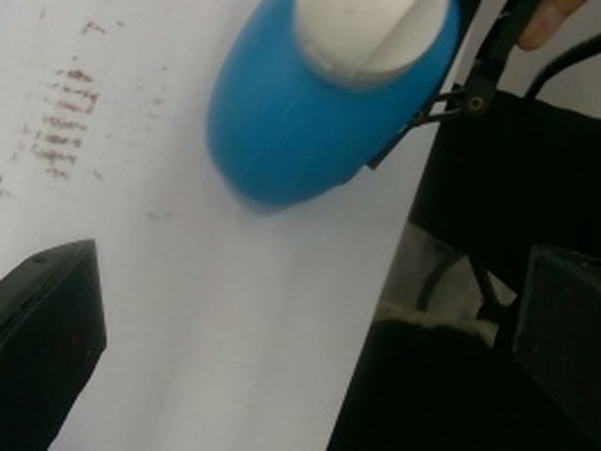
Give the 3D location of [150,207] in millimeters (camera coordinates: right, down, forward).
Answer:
(-102, -12, 327)

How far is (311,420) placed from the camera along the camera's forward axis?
34.9 cm

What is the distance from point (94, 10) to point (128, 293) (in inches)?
7.60

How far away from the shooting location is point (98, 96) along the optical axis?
323 millimetres

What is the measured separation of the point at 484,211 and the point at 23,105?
436 mm

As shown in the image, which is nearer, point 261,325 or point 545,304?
point 545,304

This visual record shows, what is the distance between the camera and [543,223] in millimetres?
501

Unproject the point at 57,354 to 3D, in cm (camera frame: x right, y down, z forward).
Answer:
(-4.0, 2.1, 7.7)

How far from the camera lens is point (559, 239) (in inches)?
19.50

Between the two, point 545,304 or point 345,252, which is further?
point 345,252

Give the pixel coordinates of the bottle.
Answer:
(311,107)

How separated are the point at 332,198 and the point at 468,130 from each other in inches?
9.44

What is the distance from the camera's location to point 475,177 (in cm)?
52.3

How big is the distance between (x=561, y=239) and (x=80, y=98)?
1.460ft

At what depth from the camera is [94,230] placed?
322mm

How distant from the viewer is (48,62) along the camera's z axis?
317 millimetres

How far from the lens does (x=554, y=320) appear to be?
8.9 cm
